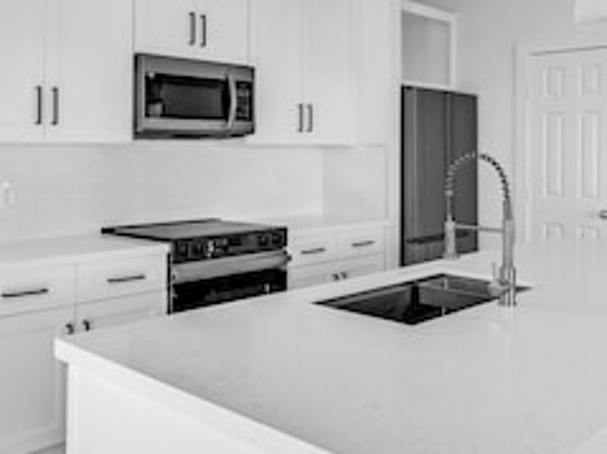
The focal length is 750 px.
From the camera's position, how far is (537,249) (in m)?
3.10

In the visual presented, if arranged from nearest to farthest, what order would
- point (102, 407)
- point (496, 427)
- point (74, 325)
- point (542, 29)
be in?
point (496, 427) < point (102, 407) < point (74, 325) < point (542, 29)

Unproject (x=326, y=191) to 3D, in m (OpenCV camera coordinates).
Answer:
(0.16, -0.25, 4.93)

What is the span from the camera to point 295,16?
4208mm

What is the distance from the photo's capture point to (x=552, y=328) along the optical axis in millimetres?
1876

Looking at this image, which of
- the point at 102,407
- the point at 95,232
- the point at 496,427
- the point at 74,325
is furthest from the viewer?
the point at 95,232

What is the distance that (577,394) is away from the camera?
1.40 meters

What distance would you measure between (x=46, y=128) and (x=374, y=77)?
7.08 feet

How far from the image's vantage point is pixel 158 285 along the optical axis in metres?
3.33

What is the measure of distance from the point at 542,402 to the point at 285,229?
2512 mm

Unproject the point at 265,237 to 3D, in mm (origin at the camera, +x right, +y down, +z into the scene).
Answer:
(-180, 36, 3674)

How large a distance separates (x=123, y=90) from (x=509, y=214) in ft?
6.42

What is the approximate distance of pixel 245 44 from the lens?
394cm

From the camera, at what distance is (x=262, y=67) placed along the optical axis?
13.4 feet

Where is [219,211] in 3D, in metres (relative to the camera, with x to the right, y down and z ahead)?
(-0.47, -0.10, 4.32)

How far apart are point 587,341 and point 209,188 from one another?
279 centimetres

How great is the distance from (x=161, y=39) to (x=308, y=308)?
1996 millimetres

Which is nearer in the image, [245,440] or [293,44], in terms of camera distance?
[245,440]

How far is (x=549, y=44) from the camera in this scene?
485cm

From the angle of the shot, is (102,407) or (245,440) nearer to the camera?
(245,440)

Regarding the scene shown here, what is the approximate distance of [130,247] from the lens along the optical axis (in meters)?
3.25

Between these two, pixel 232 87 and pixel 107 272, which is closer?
pixel 107 272

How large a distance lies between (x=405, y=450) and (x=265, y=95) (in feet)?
10.4
